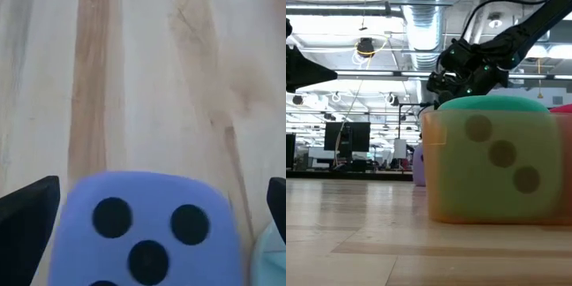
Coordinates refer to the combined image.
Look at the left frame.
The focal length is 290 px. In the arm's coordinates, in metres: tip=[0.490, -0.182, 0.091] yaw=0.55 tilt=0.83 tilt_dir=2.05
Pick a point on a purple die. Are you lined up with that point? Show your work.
Purple die: pixel (147, 235)
Where the gripper would land, going straight down: (159, 199)
Offset right in the image ≈ -0.006 m
Offset up in the image ≈ -0.015 m
Image right, in the arm's axes = (cos(yaw), sin(yaw)) = (cos(0.55), sin(0.55)) = (0.853, 0.523)
Image up, in the arm's axes = (-sin(yaw), cos(yaw)) = (-0.523, 0.853)
Move = offset right · image right + offset up · image up = -0.006 · (0.853, 0.523) + (-0.015) · (-0.523, 0.853) = (0.003, -0.016) m
Target = tip + move = (0.490, -0.182) + (0.003, -0.016) = (0.493, -0.198) m
Distance to move = √(0.003² + (-0.016)²) = 0.016 m
Lined up (within 0.02 m)? 0.016 < 0.02, so yes
